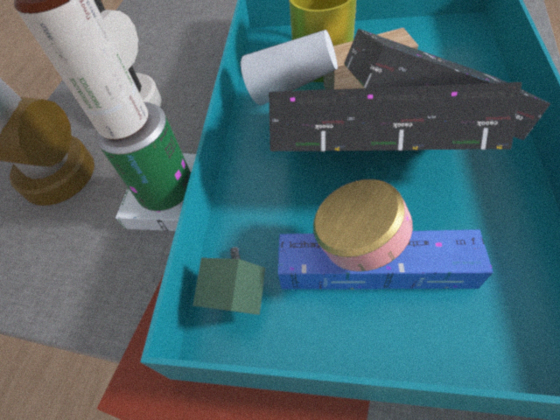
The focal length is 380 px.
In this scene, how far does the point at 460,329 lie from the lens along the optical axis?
0.37m

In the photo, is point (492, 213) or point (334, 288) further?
point (492, 213)

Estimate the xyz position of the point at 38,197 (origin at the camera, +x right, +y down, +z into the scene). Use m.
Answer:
(-0.321, -0.017, 0.484)

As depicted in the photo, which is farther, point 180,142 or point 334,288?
point 180,142

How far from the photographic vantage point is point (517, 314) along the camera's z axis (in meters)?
0.37

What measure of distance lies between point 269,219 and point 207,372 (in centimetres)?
19.7

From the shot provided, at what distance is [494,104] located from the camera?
0.34 metres

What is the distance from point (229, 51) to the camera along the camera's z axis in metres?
0.55

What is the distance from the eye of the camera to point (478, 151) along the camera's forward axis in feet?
1.59

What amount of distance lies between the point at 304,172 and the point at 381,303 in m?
0.19

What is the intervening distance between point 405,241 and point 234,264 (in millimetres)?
152

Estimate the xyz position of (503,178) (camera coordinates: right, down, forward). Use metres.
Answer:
(0.259, -0.037, 0.459)

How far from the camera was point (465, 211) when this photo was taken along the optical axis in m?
0.44

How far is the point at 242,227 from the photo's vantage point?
45.3cm

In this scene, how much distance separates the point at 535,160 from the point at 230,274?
1.269 ft

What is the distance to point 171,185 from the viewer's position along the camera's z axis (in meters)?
0.42

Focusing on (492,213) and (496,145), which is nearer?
(496,145)
